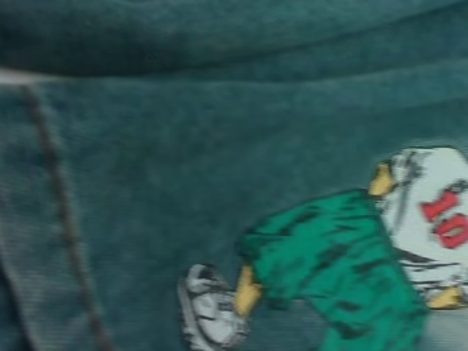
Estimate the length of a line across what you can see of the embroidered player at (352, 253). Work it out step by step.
Real size ≈ 5.6 cm
Edge pixels: (317, 199), (415, 350)
Size in pixels = sqrt((415 - 317)^2 + (350 - 199)^2) = 180 px
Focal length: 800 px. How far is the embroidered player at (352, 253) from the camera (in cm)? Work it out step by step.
Depth = focal length * real size / size in pixels = 800 * 5.6 / 180 = 24.9 cm
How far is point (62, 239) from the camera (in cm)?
18.9
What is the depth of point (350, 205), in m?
0.26
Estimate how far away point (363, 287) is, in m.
0.25
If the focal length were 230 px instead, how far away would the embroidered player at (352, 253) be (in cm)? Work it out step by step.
Depth = focal length * real size / size in pixels = 230 * 5.6 / 180 = 7.2 cm
